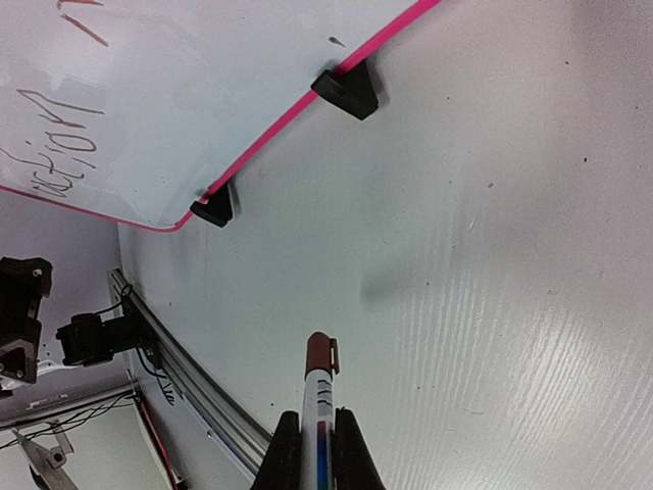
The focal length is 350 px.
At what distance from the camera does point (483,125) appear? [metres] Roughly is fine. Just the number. 0.13
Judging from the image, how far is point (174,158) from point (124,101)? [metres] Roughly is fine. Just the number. 0.06
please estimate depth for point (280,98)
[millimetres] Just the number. 168
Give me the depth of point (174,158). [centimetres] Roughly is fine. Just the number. 21
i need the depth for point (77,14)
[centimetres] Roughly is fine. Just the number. 10
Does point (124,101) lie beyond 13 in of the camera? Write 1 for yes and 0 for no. 0
